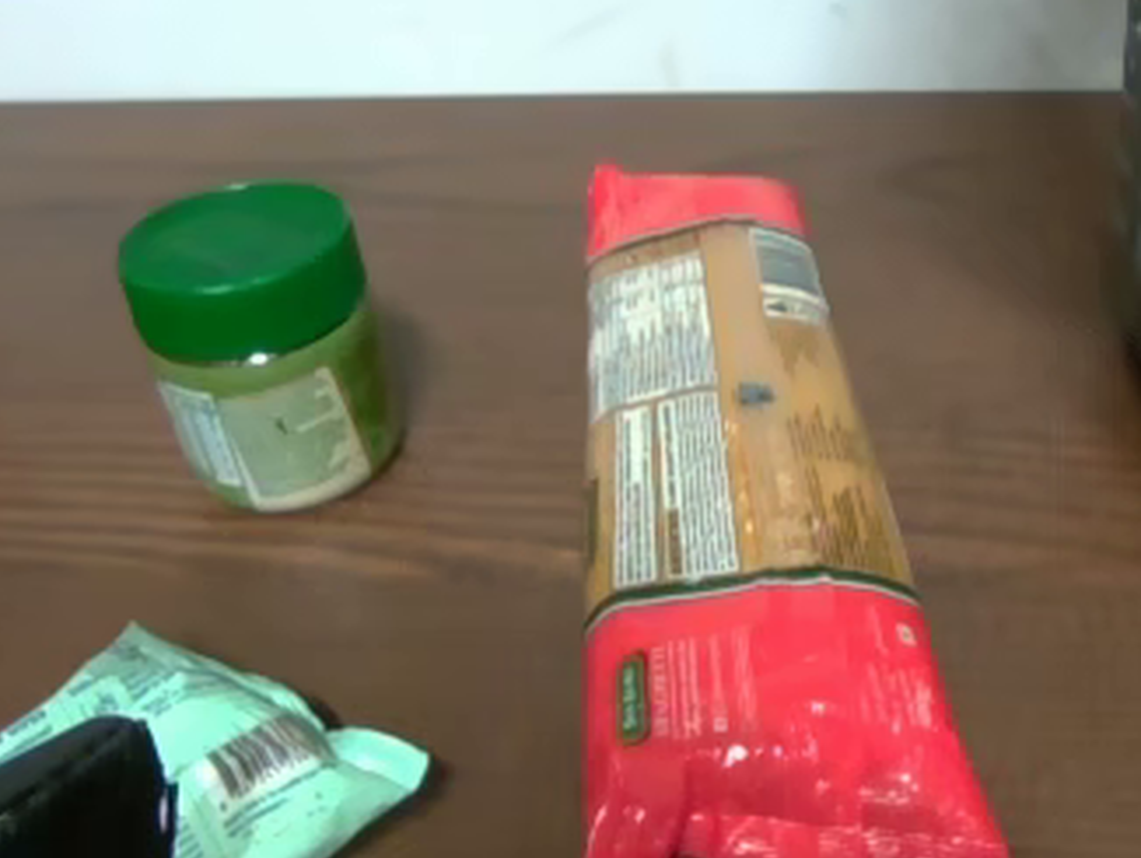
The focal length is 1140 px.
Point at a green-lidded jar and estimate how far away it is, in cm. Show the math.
Location: (236, 264)
Edges: (219, 191), (307, 501)
Span in pixels = sqrt((307 - 219)^2 + (501 - 191)^2) = 322 px
True span ≈ 9.8 cm
Distance = focal length * true span / span in pixels = 1140 * 9.8 / 322 = 34.7 cm
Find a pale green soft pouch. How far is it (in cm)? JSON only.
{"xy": [281, 782], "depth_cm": 24.0}
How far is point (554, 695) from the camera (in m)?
0.296
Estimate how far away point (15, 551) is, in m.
0.344
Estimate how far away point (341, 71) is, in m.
0.616
